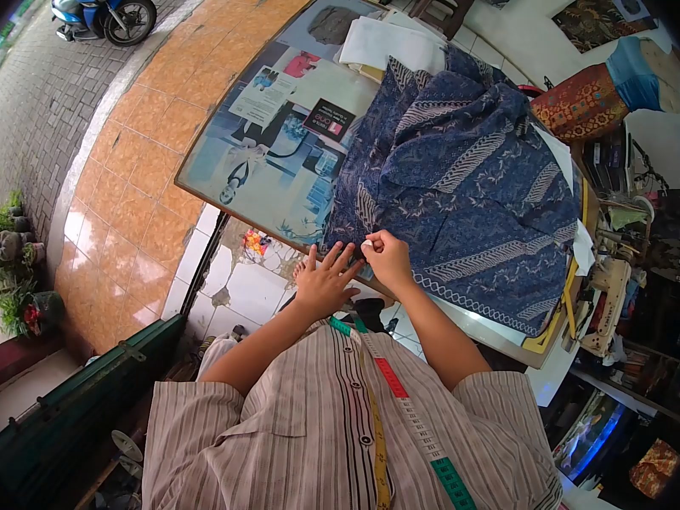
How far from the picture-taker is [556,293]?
2.025 ft

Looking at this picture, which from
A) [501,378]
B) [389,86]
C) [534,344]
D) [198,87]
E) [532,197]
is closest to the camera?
[501,378]

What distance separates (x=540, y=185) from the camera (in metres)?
0.578

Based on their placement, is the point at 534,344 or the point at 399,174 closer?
the point at 399,174

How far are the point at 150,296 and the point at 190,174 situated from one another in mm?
1249

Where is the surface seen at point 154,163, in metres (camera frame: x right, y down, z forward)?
(-1.126, -0.560, 1.225)

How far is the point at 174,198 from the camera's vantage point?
126.1 centimetres

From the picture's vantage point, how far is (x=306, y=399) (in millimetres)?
237

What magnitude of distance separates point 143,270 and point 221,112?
50.74 inches

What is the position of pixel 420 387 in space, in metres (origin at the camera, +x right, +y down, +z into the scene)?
(0.100, 0.164, 0.284)

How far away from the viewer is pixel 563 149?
59.5 cm

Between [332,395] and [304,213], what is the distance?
0.375 m

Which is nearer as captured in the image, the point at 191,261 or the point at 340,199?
the point at 340,199

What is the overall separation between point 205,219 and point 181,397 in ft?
3.984

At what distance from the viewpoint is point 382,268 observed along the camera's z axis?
480 millimetres

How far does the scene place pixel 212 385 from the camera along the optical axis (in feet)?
0.974

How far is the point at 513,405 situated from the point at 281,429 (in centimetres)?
30.1

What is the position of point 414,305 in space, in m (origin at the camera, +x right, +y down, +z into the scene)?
(0.129, 0.087, 0.435)

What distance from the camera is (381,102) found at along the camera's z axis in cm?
50.0

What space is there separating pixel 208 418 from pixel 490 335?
713 millimetres

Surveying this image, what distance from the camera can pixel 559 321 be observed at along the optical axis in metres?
0.667

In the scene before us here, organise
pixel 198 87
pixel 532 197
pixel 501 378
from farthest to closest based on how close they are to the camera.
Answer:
1. pixel 198 87
2. pixel 532 197
3. pixel 501 378

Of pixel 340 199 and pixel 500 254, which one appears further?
pixel 500 254
